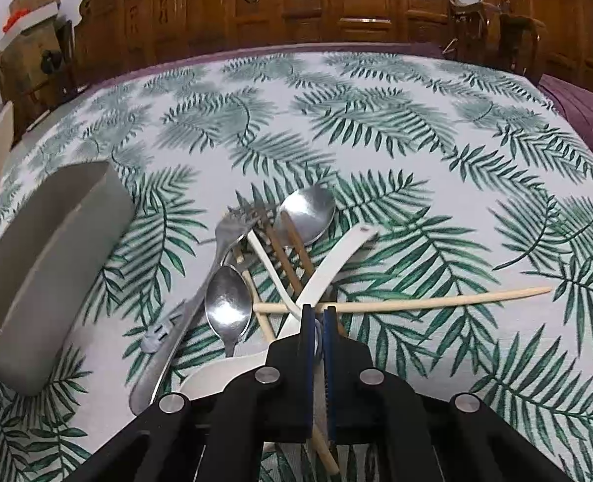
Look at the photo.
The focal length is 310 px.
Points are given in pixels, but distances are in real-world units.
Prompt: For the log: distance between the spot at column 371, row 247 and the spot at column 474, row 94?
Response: about 34 cm

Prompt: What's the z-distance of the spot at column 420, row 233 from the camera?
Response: about 20 cm

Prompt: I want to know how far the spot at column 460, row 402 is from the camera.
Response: about 6 cm

